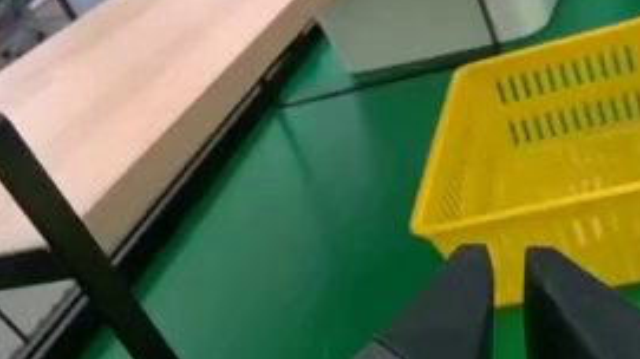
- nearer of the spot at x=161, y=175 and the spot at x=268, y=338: The spot at x=161, y=175.
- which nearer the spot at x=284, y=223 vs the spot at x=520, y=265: The spot at x=520, y=265.
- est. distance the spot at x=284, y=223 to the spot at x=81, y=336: 13.7cm.
